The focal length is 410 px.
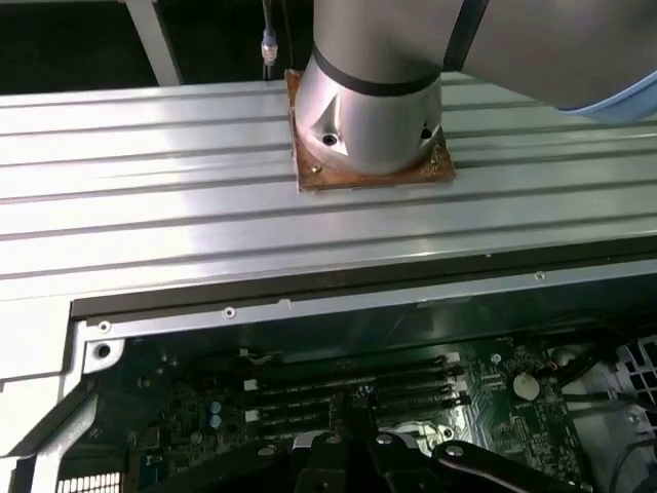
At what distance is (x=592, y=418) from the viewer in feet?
1.040

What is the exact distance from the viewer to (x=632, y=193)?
1.266ft

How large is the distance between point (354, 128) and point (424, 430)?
9.45 inches

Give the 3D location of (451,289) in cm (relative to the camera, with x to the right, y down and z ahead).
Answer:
(5.5, 1.6, 17.9)

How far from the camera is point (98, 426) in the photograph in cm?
17.3

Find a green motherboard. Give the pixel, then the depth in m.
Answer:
(513,402), 0.305 m

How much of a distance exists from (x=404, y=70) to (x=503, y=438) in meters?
0.275

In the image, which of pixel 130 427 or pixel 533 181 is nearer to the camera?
pixel 130 427

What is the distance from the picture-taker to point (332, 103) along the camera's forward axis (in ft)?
1.089

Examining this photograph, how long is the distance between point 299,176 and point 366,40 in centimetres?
13.4

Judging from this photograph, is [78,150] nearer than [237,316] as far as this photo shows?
No

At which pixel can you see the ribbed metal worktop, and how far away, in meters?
(155,205), 0.373 meters

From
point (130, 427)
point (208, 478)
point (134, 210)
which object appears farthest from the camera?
point (134, 210)

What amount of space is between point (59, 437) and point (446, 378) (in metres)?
0.242

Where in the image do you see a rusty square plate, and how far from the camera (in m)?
(308, 175), 0.373 m

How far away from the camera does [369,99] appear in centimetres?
31.3

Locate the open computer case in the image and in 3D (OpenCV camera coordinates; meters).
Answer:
(62, 361), at (-0.103, 0.042, 0.156)

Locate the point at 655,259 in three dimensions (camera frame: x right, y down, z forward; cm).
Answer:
(15.6, 0.3, 19.1)

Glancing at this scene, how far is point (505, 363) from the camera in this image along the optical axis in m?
0.318

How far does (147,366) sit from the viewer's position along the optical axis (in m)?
0.205

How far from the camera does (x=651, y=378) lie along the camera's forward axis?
0.304 metres
